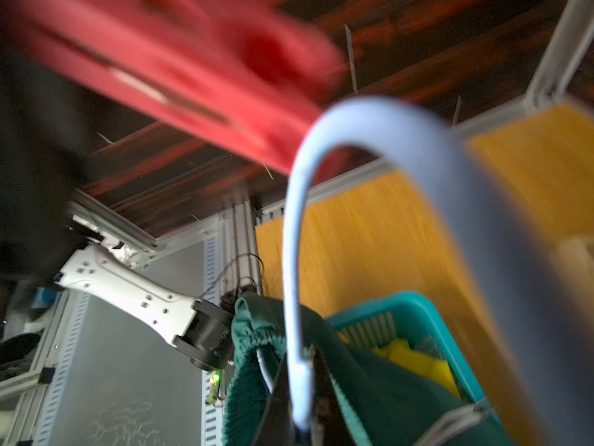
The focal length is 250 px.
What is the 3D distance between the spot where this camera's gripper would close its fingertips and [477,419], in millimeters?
245

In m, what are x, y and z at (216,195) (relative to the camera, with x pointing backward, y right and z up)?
(-0.610, -0.196, 0.063)

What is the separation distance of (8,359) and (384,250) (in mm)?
1096

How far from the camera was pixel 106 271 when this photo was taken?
12.70 inches

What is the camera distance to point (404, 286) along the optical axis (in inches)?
16.92

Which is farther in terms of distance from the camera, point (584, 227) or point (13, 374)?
point (13, 374)

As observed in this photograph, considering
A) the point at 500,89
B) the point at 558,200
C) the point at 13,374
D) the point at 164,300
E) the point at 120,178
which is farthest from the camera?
the point at 13,374

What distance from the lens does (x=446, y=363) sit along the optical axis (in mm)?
287

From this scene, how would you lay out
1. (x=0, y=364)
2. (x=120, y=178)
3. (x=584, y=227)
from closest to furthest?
1. (x=584, y=227)
2. (x=120, y=178)
3. (x=0, y=364)

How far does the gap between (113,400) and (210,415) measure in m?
0.222

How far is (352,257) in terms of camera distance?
1.593 ft

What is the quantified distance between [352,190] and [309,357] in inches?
20.10

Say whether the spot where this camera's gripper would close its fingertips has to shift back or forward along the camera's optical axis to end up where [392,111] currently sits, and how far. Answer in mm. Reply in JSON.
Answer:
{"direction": "back", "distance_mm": 58}

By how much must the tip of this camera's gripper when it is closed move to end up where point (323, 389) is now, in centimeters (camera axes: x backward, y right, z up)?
(2.4, 0.8, 0.5)

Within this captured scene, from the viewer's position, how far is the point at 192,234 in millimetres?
645

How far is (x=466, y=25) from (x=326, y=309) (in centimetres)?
53.0

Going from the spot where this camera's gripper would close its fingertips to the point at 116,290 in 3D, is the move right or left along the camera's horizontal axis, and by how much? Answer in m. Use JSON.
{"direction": "left", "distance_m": 0.236}

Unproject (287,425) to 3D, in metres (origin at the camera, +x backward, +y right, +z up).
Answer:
(-0.064, -0.002, -0.048)

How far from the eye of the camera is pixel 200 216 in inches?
25.58

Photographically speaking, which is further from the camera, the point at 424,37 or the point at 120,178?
the point at 120,178

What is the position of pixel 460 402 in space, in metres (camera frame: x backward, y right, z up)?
(-0.250, 0.162, -0.167)

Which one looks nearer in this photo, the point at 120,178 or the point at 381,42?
the point at 381,42

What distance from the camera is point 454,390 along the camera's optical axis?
26.9 cm

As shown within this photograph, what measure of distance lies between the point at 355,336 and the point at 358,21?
454 mm

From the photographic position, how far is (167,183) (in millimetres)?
548

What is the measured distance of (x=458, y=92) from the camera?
21.38 inches

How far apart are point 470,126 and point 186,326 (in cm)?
69.8
